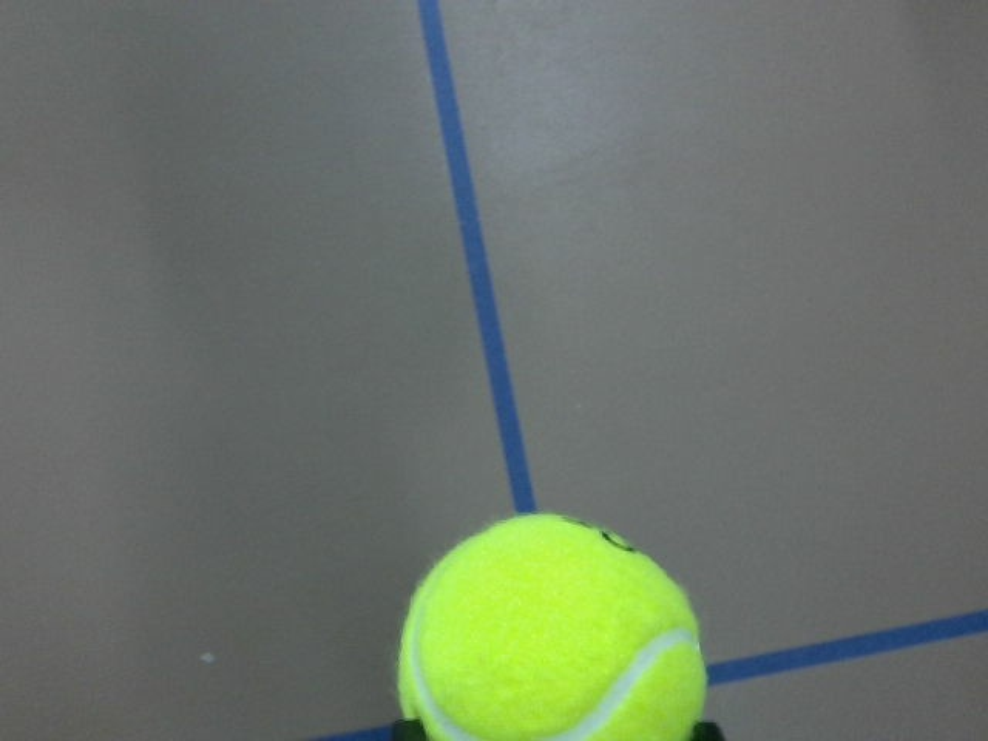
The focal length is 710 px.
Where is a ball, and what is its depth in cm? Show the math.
Pixel: (547, 632)
Edge pixels: (405, 627), (697, 627)
Span in the image = 697 − 405 = 292 px
Real span ≈ 6.1 cm
Distance = focal length × real span / span in the image = 710 × 6.1 / 292 = 14.8 cm
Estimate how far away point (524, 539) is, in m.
0.152
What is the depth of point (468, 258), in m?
0.373
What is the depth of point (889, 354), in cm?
35.8
